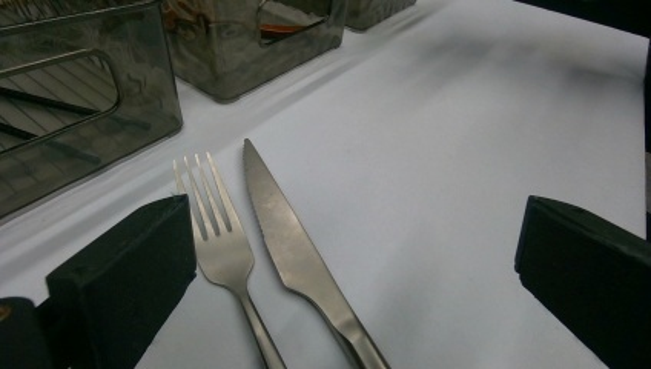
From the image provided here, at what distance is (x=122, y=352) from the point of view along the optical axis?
2.44 inches

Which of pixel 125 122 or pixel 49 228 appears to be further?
pixel 125 122

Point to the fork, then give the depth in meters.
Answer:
(215, 237), 0.160 meters

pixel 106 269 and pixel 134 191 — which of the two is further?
pixel 134 191

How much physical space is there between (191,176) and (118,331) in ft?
0.439

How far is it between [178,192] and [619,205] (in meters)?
0.268

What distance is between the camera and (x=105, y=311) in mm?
58

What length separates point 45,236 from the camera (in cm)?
15.2

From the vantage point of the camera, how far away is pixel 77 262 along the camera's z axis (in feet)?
0.192

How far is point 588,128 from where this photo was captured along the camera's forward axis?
10.60 inches

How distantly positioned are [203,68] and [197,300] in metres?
0.155

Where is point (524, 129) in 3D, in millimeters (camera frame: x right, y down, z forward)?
(154, -43, 258)

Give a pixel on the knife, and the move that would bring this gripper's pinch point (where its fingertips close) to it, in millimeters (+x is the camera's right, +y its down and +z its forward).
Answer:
(297, 254), offset (-23, 25, 43)

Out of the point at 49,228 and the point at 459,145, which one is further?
the point at 459,145

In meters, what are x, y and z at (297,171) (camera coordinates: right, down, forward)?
(-0.017, -0.008, 0.199)

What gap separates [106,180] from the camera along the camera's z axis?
6.99 inches

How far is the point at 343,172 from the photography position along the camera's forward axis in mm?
203

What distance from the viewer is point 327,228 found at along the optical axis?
0.568 ft

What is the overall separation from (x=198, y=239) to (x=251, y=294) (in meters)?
0.038
